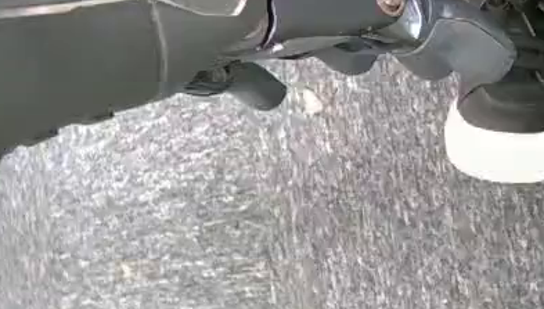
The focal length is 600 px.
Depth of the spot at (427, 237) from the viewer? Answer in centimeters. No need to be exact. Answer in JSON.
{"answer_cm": 63}
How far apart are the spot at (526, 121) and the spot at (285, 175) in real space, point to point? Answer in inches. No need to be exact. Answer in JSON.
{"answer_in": 17}
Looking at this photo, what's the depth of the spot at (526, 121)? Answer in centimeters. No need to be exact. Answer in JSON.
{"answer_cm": 37}
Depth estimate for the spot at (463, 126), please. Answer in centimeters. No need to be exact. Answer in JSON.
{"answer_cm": 40}
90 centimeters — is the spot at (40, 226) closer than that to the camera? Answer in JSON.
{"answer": false}
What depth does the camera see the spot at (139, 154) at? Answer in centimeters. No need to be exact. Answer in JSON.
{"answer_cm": 101}
